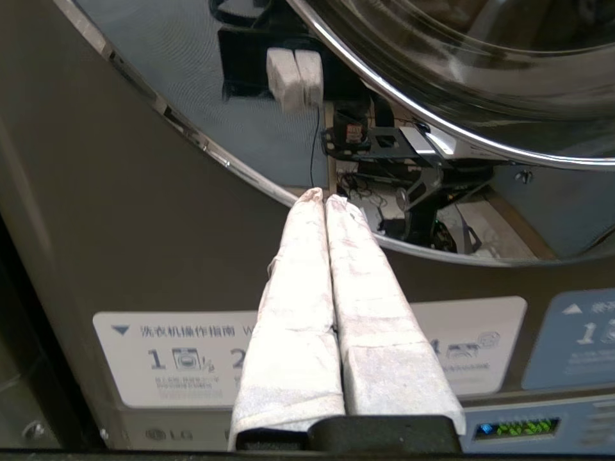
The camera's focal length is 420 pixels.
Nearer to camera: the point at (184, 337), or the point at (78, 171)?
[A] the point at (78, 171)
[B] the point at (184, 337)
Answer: A
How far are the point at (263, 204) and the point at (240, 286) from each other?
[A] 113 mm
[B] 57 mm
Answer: B
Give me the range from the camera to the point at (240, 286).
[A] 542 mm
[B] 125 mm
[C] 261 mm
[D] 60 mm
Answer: C
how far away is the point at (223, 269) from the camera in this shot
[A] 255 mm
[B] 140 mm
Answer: A
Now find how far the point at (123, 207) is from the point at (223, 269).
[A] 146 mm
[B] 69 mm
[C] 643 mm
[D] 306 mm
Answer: B
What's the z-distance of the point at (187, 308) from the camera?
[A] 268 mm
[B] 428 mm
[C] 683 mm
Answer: A
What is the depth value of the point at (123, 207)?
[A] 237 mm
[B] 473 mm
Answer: A
